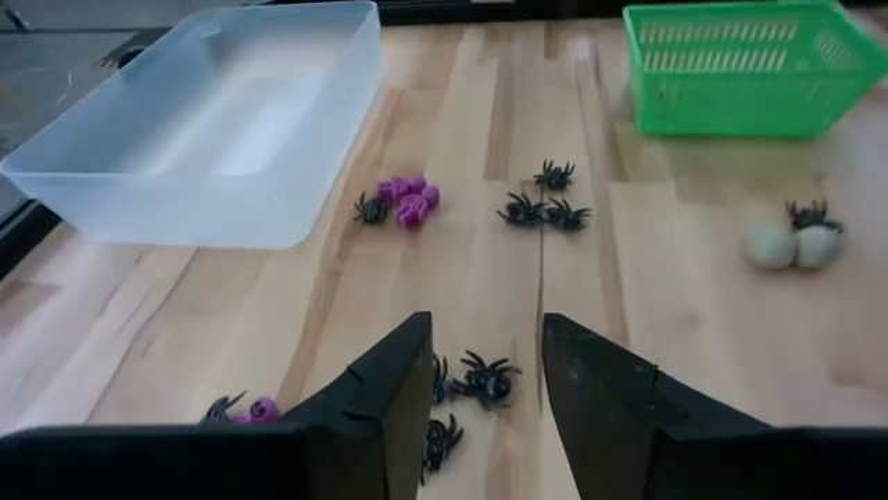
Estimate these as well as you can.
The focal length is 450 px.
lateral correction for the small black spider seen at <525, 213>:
right
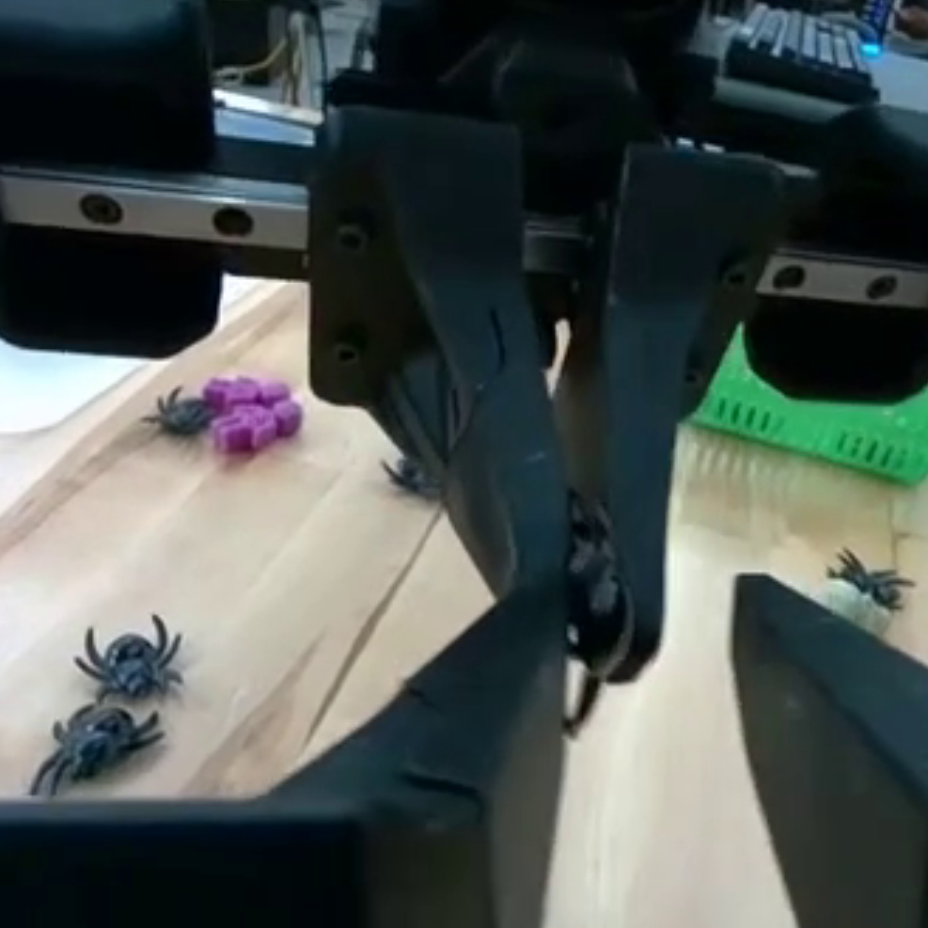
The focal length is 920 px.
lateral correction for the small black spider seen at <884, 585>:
right
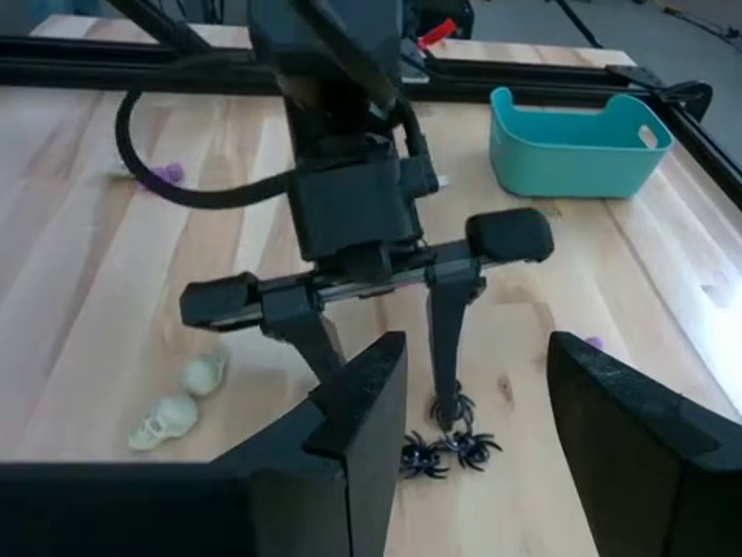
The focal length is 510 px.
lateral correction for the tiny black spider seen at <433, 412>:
left
